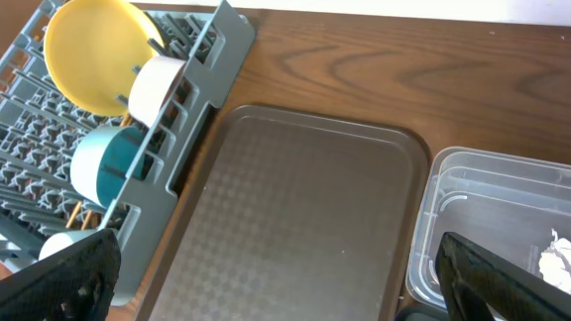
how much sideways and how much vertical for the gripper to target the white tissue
261 mm to the right, 153 mm down
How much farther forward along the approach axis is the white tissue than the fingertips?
143 mm
